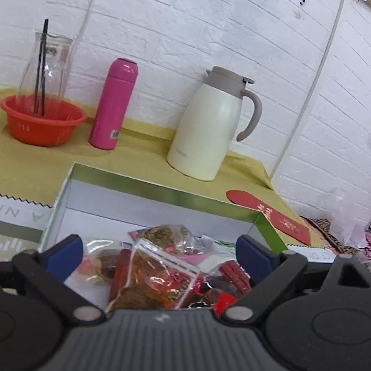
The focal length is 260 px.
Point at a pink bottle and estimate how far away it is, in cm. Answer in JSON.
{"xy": [113, 103], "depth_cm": 51.7}
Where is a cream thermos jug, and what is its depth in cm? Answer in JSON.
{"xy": [212, 124], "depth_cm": 55.3}
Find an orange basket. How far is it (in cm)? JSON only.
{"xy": [43, 122], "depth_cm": 40.5}
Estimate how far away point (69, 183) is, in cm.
29.2
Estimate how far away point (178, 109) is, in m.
0.643
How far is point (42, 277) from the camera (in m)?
0.074
